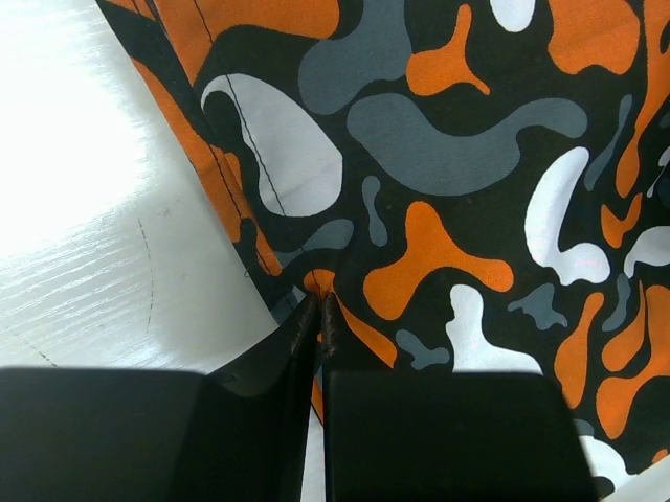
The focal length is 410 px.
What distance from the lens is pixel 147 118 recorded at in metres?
0.113

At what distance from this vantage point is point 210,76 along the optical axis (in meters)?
0.111

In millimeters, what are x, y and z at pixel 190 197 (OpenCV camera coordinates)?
(-38, -19, 121)

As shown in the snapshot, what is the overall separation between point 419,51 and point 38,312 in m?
0.132

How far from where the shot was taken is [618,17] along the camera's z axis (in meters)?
0.139

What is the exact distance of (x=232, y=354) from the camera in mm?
139

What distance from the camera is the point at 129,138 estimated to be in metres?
0.113

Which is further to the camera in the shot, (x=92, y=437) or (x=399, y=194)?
(x=399, y=194)

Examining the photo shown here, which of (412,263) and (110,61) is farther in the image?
(412,263)

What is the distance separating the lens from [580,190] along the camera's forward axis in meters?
0.152

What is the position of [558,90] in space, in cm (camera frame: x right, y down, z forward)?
(8.2, -5.9, 14.1)

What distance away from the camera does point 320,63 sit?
116mm

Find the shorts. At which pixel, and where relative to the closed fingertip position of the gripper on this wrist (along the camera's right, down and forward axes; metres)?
(451, 157), offset (0.048, -0.051, -0.014)

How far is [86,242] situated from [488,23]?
0.134 meters

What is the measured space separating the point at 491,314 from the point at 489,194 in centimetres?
4.7

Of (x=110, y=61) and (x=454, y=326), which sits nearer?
(x=110, y=61)

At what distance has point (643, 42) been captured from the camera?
0.142m

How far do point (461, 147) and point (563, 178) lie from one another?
0.043 metres
